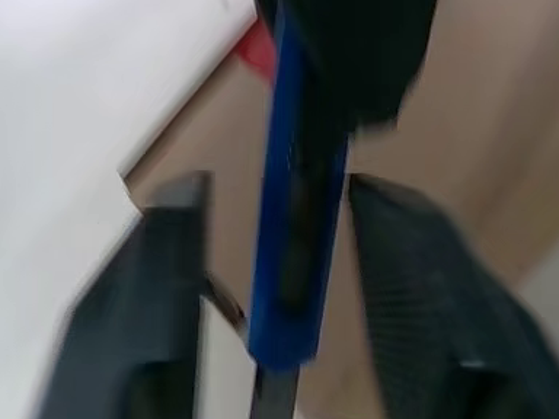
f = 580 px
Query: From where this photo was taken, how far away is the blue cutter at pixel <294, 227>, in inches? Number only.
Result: 4.0
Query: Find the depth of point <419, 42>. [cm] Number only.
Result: 8.7
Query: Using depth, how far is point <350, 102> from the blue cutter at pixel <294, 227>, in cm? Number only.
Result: 2.4
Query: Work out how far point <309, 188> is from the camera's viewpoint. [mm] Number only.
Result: 97
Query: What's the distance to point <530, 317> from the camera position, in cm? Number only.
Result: 7.3
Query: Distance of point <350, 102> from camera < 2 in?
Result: Nope
